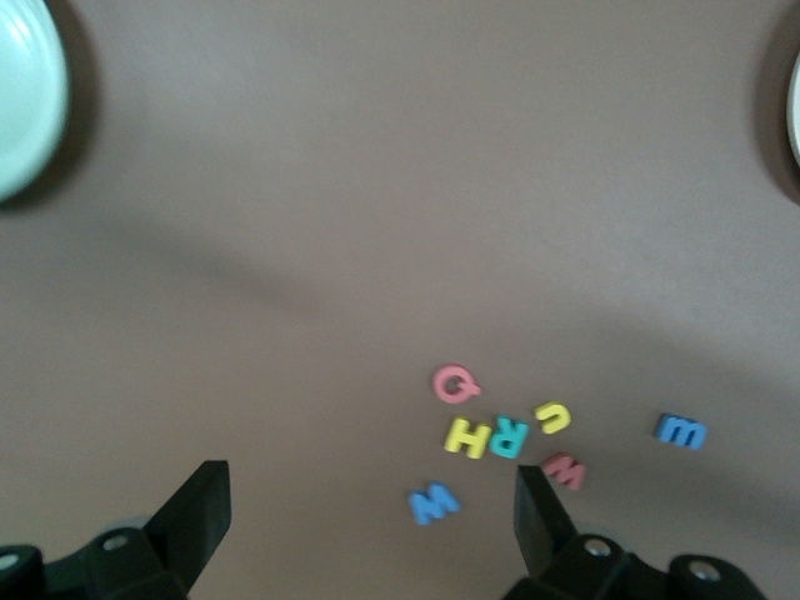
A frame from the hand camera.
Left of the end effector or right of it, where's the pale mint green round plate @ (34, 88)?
left

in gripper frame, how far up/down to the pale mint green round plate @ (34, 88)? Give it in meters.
up: 0.205m

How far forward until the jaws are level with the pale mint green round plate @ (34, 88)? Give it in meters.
about 0.208m

